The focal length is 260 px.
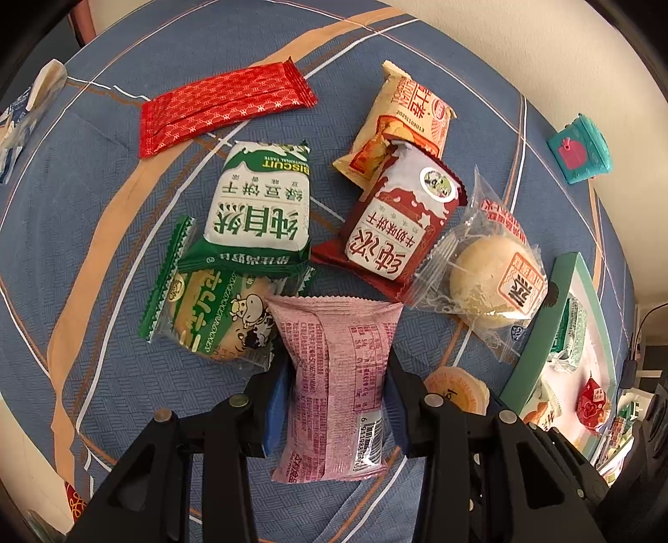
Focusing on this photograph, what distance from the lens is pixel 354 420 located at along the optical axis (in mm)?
93

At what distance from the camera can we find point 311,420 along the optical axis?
0.303 ft

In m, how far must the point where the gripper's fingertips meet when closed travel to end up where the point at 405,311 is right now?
0.048

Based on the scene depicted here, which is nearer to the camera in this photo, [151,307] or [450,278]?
[151,307]

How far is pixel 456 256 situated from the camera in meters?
0.120

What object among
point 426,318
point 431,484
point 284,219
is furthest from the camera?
point 426,318

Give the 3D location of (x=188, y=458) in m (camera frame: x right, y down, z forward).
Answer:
(-0.047, 0.055, 0.059)

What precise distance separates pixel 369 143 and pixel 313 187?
41 millimetres

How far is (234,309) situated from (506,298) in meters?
0.131

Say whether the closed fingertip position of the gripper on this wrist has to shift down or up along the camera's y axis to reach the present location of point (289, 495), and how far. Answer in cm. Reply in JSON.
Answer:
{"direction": "down", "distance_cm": 9.2}

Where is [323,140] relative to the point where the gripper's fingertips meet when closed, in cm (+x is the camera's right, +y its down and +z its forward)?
(-0.6, -12.6, 1.1)

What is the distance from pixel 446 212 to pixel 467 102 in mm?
175

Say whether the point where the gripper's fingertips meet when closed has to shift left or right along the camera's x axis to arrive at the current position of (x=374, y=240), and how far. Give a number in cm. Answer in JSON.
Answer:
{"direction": "right", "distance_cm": 1.9}

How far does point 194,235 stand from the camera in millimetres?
115

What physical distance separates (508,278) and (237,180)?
0.135 m

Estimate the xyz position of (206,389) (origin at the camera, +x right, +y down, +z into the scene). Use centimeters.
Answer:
(-6.6, 5.3, 11.5)

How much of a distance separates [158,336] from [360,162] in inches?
5.66

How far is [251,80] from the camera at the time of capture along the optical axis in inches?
4.98

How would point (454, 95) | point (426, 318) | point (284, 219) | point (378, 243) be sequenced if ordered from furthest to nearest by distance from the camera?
point (454, 95)
point (426, 318)
point (378, 243)
point (284, 219)

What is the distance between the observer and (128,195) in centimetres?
11.3

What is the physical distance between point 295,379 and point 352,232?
0.070m

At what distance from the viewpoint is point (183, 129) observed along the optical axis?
0.385 ft

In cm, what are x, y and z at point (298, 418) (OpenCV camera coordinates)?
(-1.4, 5.4, 9.4)

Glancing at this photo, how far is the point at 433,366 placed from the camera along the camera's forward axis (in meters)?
0.144

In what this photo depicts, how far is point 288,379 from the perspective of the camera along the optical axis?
0.315 feet

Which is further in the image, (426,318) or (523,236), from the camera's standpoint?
(426,318)

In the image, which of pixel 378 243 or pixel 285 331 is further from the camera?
pixel 378 243
